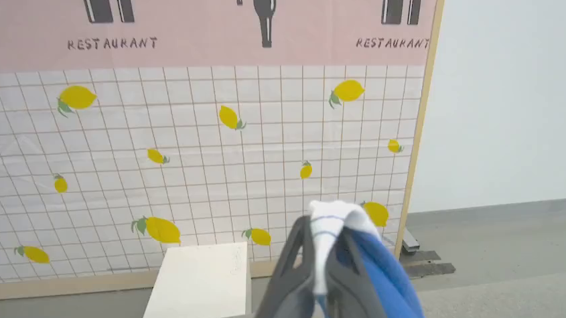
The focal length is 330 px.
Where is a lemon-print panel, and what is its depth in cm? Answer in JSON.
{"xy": [146, 161], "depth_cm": 76.5}
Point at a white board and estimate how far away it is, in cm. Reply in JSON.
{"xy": [547, 87], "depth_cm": 103.8}
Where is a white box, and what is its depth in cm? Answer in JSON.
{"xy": [199, 285], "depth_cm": 78.7}
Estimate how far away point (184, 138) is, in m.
0.754
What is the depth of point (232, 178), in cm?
82.6
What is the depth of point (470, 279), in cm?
100.6
